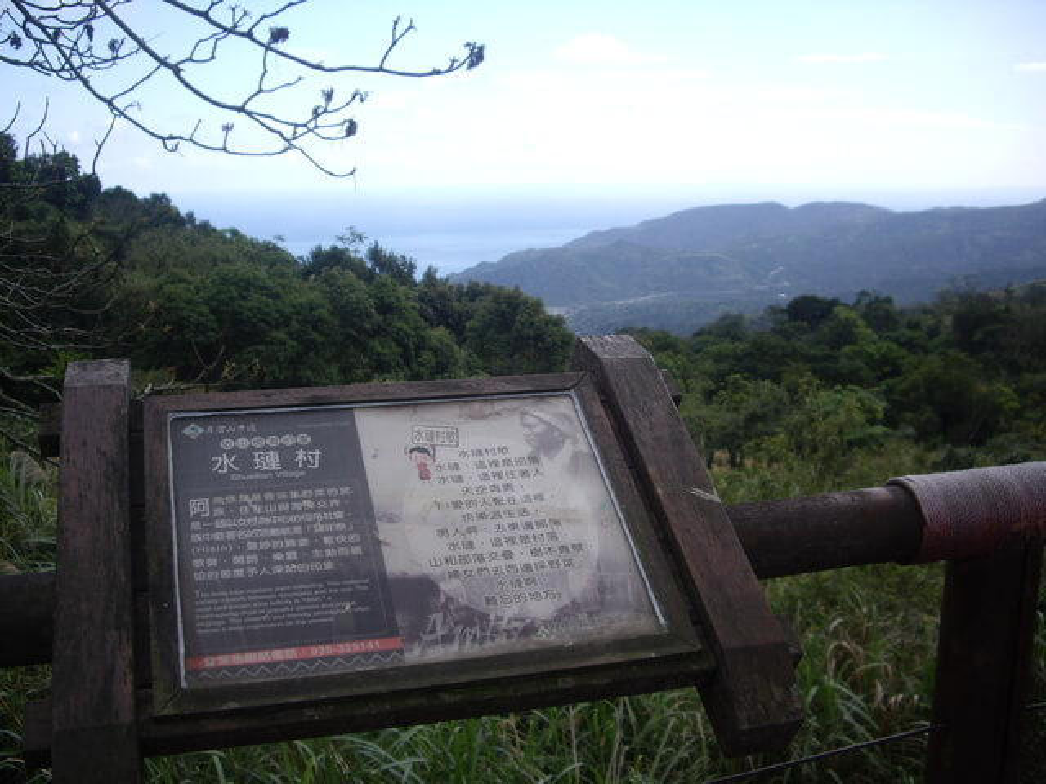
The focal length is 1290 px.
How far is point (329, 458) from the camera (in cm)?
173.8
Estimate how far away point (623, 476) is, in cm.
180.5
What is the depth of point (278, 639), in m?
1.563
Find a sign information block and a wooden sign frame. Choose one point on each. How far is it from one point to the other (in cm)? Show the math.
Sign information block: pixel (393, 534), depth ≈ 167.7 cm
Wooden sign frame: pixel (438, 672), depth ≈ 156.3 cm
Gap across the image ≈ 16.7 cm
Depth gap = 167.7 − 156.3 = 11.4 cm
Distance = √(gap across the image² + depth gap²) = √(16.7² + 11.4²) = 20.2 cm
